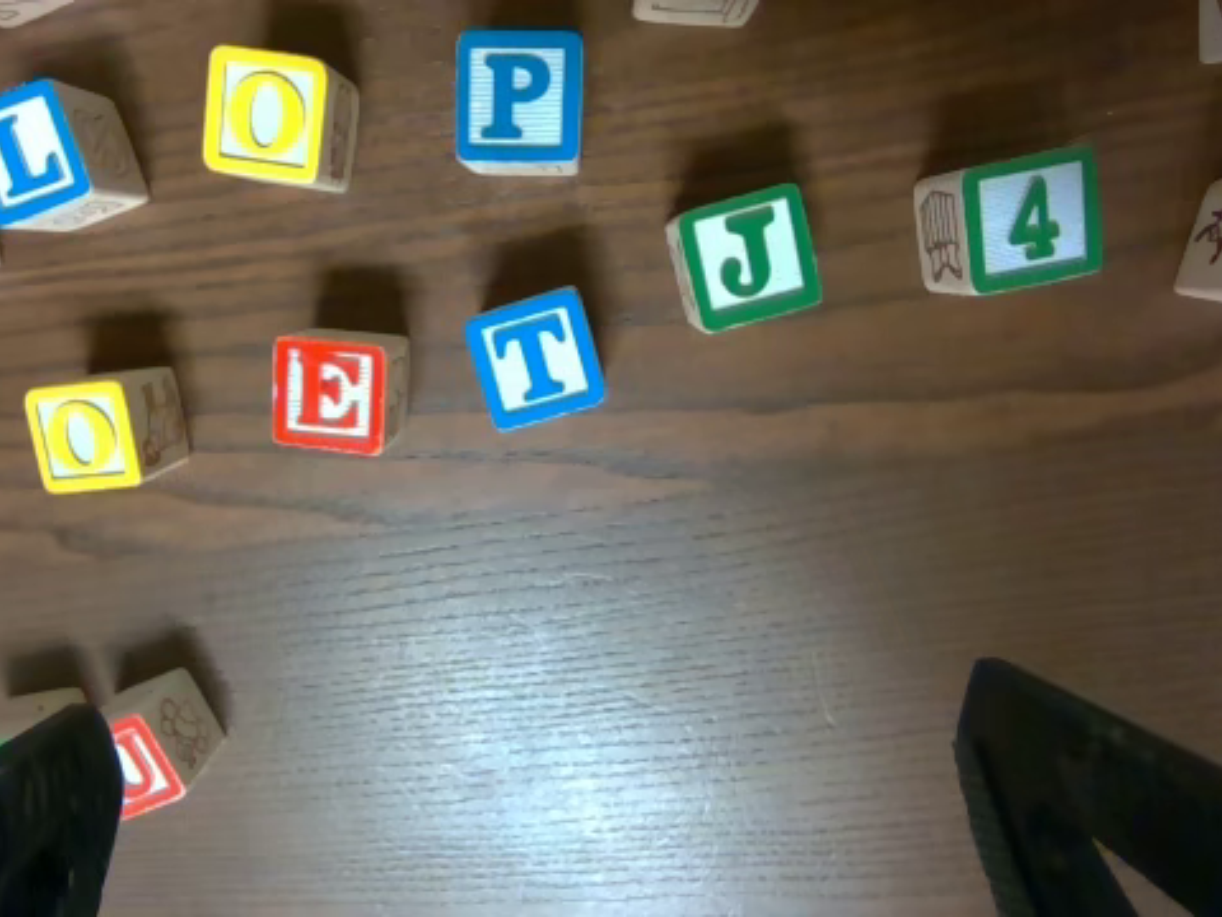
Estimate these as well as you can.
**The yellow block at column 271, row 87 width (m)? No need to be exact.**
0.03

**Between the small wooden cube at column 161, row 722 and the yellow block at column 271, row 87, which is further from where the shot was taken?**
small wooden cube

